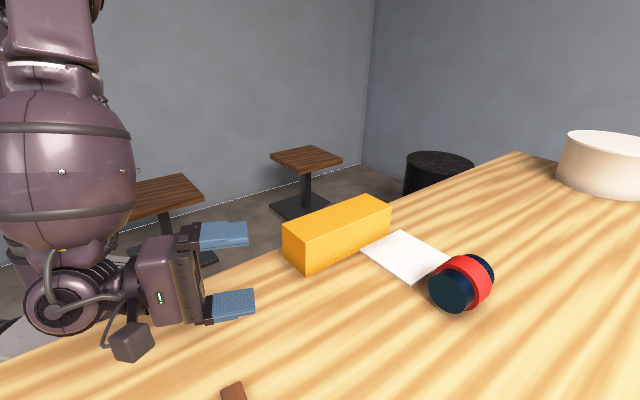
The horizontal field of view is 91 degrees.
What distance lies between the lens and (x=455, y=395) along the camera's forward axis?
0.452m

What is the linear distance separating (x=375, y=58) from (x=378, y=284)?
2.984 meters

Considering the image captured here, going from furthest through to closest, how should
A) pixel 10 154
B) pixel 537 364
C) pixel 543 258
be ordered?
pixel 543 258, pixel 537 364, pixel 10 154

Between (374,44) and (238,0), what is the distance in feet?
4.651

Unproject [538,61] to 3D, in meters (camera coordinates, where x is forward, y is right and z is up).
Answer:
(2.100, 1.455, 0.922)

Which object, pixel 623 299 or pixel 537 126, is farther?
pixel 537 126

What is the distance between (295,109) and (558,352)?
266.6cm

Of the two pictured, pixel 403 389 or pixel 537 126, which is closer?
pixel 403 389

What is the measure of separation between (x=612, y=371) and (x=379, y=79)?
10.063 ft

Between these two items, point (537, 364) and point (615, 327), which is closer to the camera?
point (537, 364)

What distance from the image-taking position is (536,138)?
2230mm

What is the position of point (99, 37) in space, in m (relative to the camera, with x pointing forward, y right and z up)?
(1.852, -1.295, 0.954)

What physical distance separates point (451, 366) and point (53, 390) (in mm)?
583

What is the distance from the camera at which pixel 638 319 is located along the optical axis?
58.4cm

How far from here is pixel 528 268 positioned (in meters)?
0.707

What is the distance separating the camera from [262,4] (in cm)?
235.0

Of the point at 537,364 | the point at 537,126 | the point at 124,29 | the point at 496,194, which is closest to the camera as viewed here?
the point at 537,364

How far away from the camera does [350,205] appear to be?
76.2 cm

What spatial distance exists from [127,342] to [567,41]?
103.85 inches

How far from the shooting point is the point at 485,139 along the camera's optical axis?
2510mm

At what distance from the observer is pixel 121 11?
186.9cm

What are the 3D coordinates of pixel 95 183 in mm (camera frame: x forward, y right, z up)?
(297, -211, 16)

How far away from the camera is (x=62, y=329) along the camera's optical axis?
31.2cm
